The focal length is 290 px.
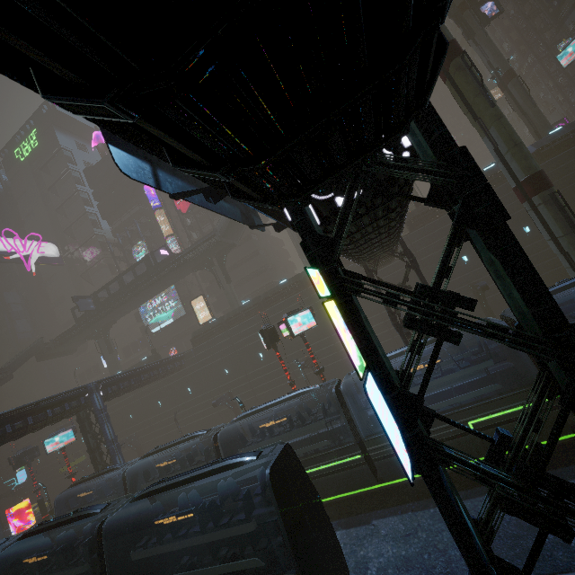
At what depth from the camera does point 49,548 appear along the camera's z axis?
14.8 m

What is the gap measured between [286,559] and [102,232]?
75696 millimetres

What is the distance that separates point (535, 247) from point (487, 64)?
2080 centimetres

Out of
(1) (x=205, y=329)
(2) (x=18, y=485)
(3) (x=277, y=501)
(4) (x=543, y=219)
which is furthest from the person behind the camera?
(2) (x=18, y=485)

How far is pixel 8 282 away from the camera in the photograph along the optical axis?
7538 centimetres

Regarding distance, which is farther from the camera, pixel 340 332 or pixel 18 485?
pixel 18 485

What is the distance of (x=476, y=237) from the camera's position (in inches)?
197

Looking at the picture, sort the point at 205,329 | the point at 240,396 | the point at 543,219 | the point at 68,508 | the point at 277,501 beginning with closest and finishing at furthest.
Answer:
the point at 277,501 < the point at 543,219 < the point at 68,508 < the point at 240,396 < the point at 205,329

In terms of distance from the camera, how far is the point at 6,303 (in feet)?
233

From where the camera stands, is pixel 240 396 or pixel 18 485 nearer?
pixel 240 396

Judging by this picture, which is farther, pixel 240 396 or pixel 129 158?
pixel 240 396

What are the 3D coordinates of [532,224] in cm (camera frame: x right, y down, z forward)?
(2225, -576, 2612)

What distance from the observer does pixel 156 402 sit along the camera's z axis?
4116cm

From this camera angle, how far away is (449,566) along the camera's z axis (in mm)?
9750

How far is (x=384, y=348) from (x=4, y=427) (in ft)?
106

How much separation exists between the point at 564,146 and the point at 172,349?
5861 cm

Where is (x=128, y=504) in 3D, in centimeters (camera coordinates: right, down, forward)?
(-679, 924, 1224)

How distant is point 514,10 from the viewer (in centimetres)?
4591

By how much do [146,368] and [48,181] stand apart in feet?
220

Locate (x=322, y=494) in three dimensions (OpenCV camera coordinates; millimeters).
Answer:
(1793, 10737, 14906)

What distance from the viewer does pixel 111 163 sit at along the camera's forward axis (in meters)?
57.5

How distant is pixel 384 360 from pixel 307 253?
2.35 metres

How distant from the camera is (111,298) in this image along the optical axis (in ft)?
145
